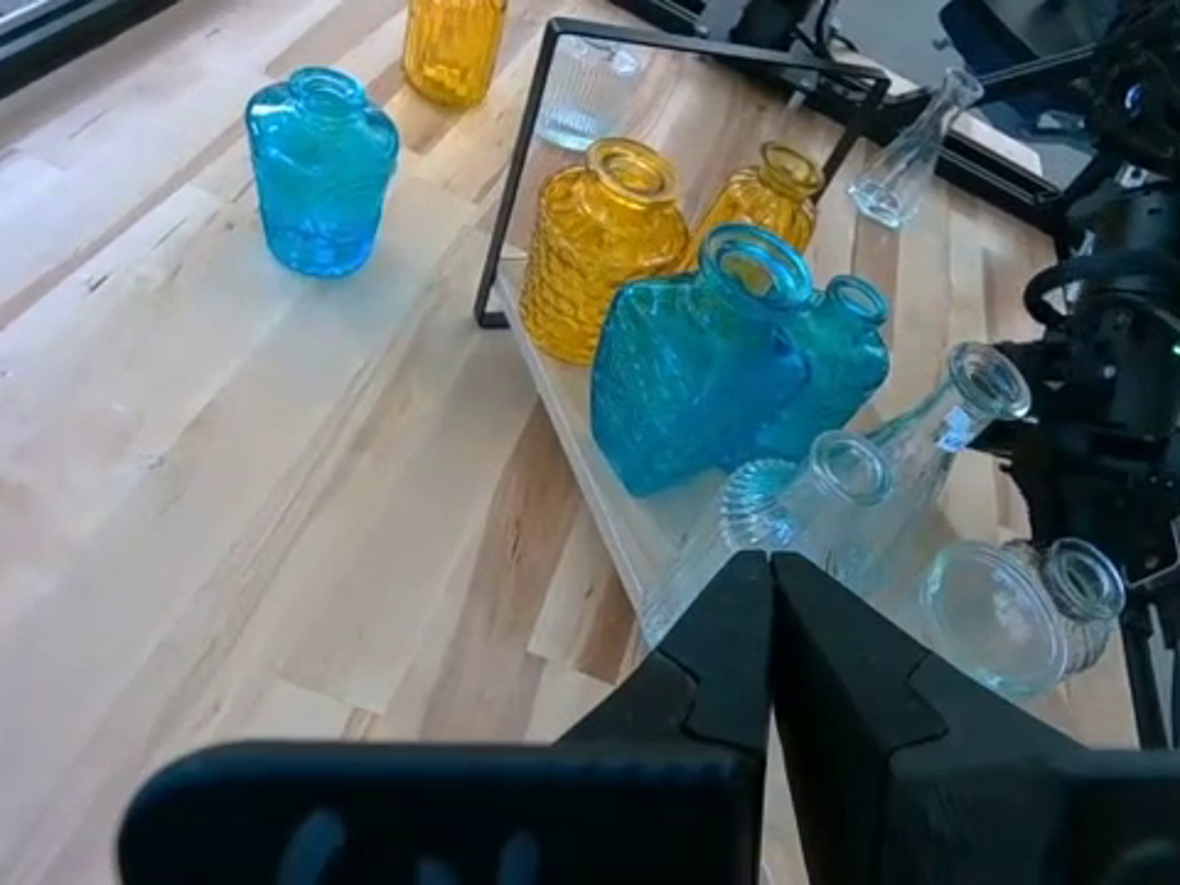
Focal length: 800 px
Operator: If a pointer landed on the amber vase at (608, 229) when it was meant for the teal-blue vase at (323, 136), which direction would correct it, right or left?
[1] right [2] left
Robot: 2
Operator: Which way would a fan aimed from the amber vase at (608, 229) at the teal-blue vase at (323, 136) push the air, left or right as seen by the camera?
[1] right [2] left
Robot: 2
